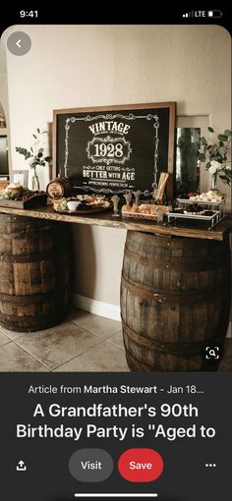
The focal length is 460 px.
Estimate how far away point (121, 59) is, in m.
3.253
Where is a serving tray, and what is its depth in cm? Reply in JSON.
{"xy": [84, 211], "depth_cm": 306.6}
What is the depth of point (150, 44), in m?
3.086
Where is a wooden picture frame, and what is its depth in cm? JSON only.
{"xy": [115, 146], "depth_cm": 339.6}
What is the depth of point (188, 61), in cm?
297.9
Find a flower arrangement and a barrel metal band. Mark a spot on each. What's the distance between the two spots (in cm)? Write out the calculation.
Flower arrangement: at (34, 156), depth ~ 375.9 cm
Barrel metal band: at (170, 346), depth ~ 270.7 cm
Offset across the image ~ 164.2 cm
Depth offset = 375.9 - 270.7 = 105.2 cm
Total distance = sqrt(offset across the image**2 + depth offset**2) = sqrt(164.2**2 + 105.2**2) = 195.0 cm
